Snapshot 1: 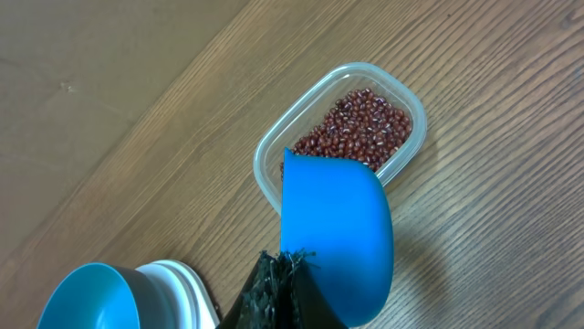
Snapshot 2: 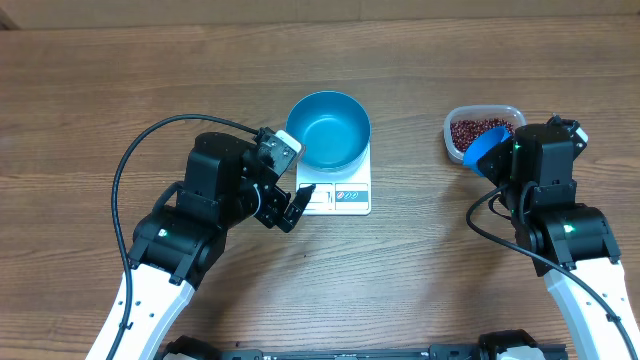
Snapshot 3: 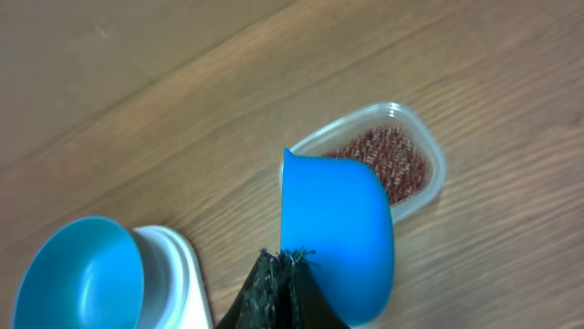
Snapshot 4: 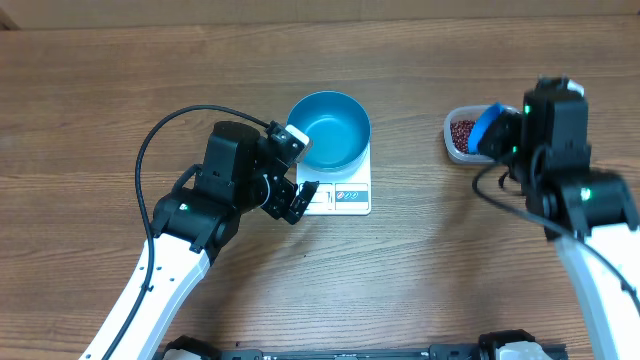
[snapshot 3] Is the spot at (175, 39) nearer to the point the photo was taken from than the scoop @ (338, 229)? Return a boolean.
False
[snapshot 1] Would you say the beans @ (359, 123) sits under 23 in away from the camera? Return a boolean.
True
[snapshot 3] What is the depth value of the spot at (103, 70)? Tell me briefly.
That's 18.7 in.
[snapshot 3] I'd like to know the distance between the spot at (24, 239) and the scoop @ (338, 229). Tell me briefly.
Straight line: 23.8 in.
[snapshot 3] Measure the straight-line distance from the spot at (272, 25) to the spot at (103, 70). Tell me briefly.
Roughly 11.2 in in a straight line.
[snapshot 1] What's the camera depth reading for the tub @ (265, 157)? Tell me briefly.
The tub @ (265, 157) sits about 12.0 in away.
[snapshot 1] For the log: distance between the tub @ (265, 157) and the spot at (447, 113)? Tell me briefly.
About 7.6 in.
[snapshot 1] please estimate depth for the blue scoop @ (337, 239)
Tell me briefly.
Roughly 4.0 in.
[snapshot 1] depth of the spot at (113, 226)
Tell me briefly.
About 18.7 in from the camera.
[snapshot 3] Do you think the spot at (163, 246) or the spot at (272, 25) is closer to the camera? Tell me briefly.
The closer one is the spot at (163, 246).
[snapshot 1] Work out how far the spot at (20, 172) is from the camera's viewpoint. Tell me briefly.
Roughly 19.0 in from the viewpoint.
